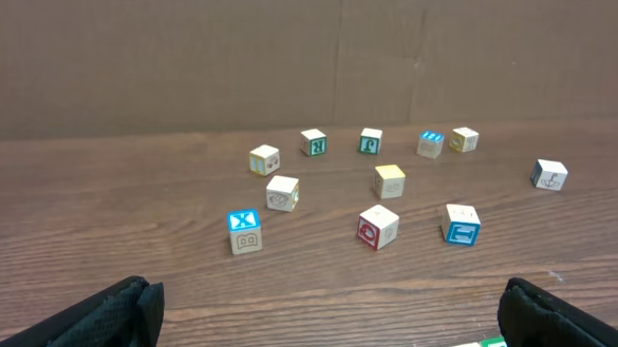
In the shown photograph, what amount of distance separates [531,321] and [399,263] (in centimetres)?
26.3

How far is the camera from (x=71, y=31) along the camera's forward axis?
517mm

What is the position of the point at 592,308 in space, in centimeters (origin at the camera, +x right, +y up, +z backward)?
(24.4, -11.6, -28.5)

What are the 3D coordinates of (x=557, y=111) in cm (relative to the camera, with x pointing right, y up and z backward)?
(51.1, 12.8, -68.7)

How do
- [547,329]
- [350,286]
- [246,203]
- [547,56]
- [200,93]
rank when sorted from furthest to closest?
[547,56], [200,93], [246,203], [350,286], [547,329]

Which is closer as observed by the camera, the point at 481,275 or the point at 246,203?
the point at 481,275

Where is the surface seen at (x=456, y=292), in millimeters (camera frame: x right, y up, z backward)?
(132, -107, -301)

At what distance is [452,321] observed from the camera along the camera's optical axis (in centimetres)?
27.5

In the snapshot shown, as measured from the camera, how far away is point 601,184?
1.526 ft

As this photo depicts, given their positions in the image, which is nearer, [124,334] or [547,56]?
[124,334]

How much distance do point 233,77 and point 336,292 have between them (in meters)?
0.412

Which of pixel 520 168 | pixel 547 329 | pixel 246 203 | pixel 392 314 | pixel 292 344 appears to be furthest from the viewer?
pixel 520 168

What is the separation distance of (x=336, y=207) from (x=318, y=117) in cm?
26.1

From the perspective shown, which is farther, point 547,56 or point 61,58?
point 547,56

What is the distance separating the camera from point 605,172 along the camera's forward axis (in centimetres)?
49.2

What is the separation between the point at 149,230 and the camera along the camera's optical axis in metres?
0.376

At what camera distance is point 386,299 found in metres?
0.295

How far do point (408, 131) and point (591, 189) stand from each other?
11.12 inches

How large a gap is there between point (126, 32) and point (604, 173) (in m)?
0.749

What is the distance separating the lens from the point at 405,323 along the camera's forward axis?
274 millimetres

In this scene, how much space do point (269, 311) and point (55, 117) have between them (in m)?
0.529

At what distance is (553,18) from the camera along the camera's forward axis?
0.592 metres

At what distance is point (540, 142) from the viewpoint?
585 millimetres
